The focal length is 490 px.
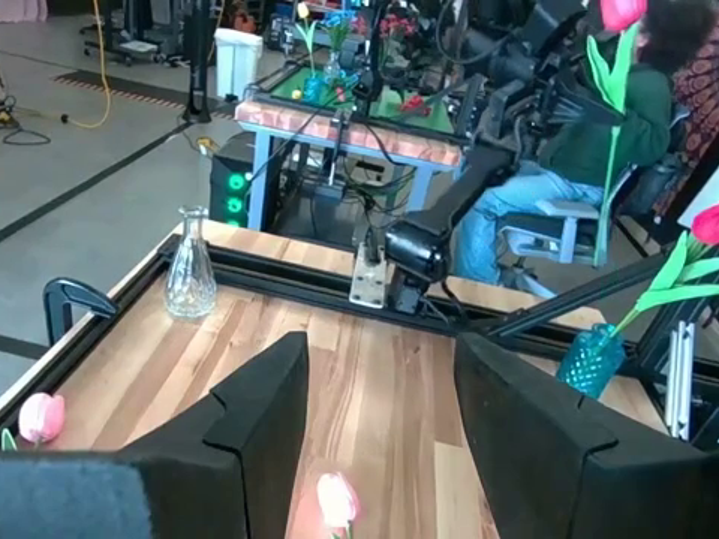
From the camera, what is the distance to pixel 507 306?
82.1 centimetres

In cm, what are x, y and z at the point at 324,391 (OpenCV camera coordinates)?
(-4.2, 14.5, 57.6)

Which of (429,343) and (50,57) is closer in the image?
(429,343)

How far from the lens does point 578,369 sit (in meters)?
0.574

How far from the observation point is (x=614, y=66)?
517 mm

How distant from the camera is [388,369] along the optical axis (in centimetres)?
63.5

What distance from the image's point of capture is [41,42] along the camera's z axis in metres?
5.056

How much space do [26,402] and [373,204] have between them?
2.490 m

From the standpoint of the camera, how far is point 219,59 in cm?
458.7

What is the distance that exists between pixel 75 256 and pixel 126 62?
3.988 m

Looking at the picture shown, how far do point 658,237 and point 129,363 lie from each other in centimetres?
373.0

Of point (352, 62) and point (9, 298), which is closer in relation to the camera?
point (9, 298)

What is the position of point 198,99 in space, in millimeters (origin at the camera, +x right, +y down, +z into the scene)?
(-1470, -1551, 4379)

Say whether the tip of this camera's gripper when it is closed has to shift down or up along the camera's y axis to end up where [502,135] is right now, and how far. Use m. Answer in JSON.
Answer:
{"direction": "up", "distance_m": 0.161}

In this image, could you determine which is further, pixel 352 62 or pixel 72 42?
pixel 72 42

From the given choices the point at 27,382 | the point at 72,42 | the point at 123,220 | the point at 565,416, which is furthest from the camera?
the point at 72,42

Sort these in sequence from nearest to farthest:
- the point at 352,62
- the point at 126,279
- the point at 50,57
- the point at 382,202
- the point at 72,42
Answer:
the point at 126,279
the point at 352,62
the point at 382,202
the point at 50,57
the point at 72,42

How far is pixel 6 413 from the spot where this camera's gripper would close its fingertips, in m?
0.492

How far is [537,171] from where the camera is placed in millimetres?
2015

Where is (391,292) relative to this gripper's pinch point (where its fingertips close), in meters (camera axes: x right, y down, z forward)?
(0.041, 0.015, 0.619)

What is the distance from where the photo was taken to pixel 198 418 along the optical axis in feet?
0.213

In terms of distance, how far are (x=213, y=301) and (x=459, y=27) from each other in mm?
461

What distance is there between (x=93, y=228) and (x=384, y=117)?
1.594 m

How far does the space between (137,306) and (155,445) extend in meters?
0.641

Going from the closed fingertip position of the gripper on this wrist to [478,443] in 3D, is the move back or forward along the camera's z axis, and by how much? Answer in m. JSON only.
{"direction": "back", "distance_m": 0.018}

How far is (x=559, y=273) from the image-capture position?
9.207 feet

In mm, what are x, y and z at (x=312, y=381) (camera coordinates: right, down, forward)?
(-57, 135, 587)
